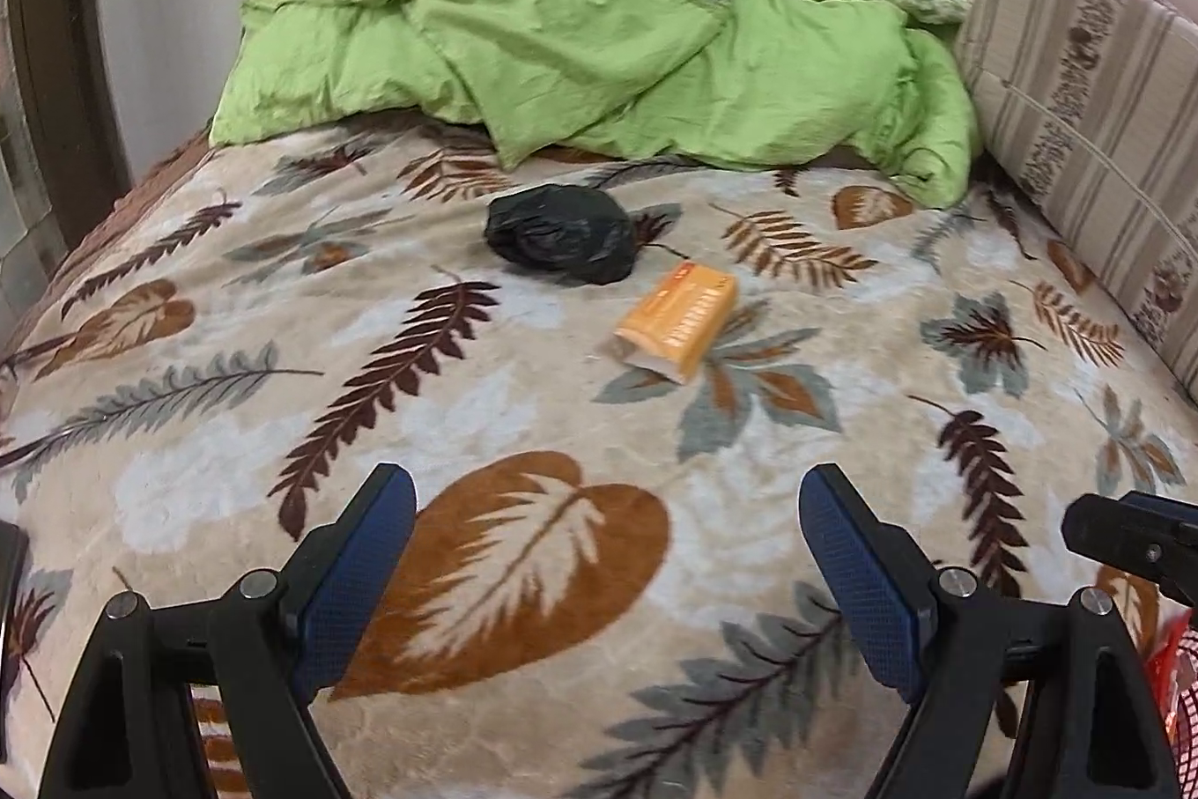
Width-wise, the orange carton comes in at 6cm.
In terms of distance to the camera, between the orange carton and the leaf-patterned blanket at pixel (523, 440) the larger belongs to the orange carton.
Measured from the camera, the farther of the crumpled black plastic bag and the green duvet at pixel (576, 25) is the green duvet.
